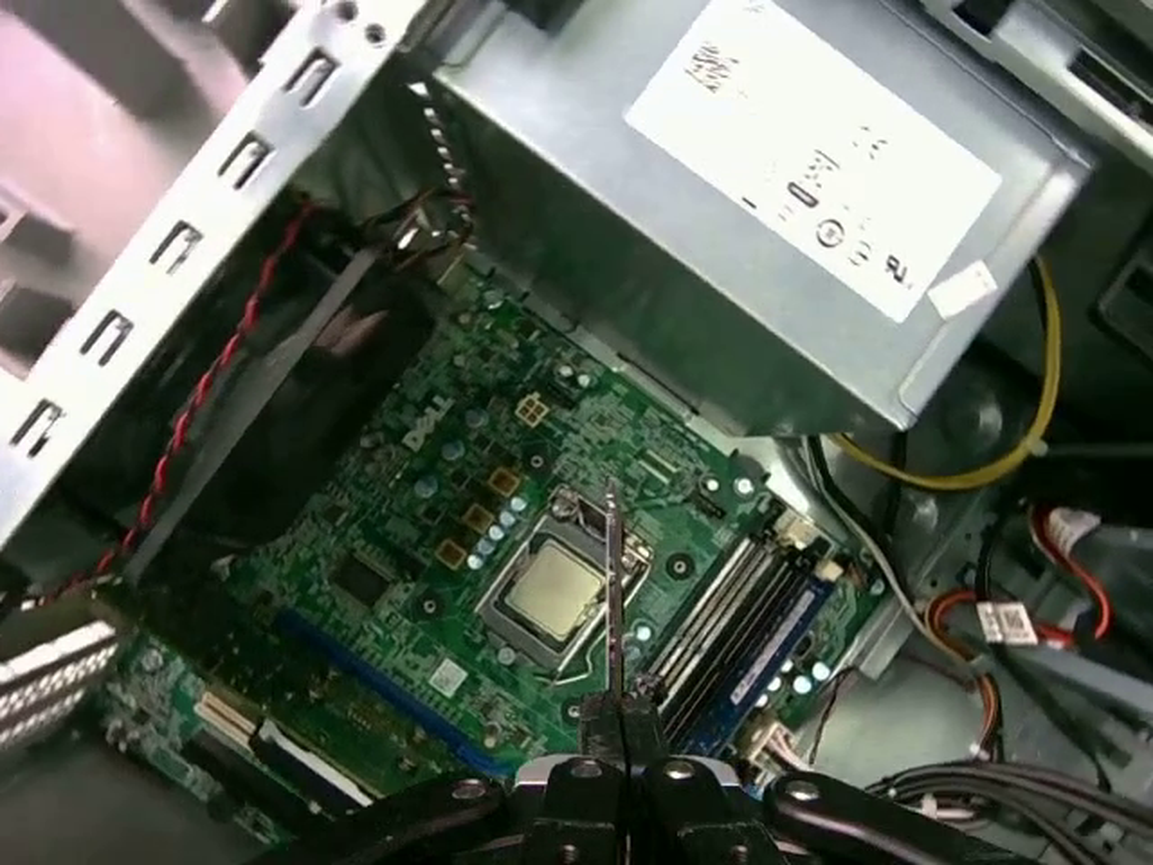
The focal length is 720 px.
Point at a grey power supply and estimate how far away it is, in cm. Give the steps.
Pixel: (775, 200)
Edge pixels: (560, 31), (977, 331)
Size in pixels = sqrt((977 - 560)**2 + (331 - 31)**2) = 514 px
Real size ~ 11.7 cm
Distance = focal length * real size / size in pixels = 720 * 11.7 / 514 = 16.4 cm
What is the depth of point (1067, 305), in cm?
23.9
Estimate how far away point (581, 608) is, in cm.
29.5
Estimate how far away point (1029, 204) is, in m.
0.164
